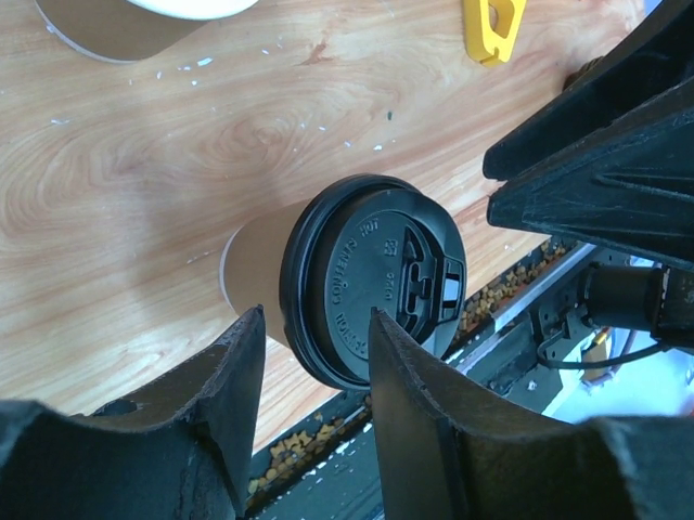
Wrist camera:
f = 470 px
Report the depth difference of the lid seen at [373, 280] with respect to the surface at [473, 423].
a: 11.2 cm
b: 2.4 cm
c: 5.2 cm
a
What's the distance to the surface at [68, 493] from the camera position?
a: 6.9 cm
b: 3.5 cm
b
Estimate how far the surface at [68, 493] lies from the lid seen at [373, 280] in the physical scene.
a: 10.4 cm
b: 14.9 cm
b
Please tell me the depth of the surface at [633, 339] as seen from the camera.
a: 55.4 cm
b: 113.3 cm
a
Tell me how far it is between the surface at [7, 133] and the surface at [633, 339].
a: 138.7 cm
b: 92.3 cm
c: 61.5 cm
c
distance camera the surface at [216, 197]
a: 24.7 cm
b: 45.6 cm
a
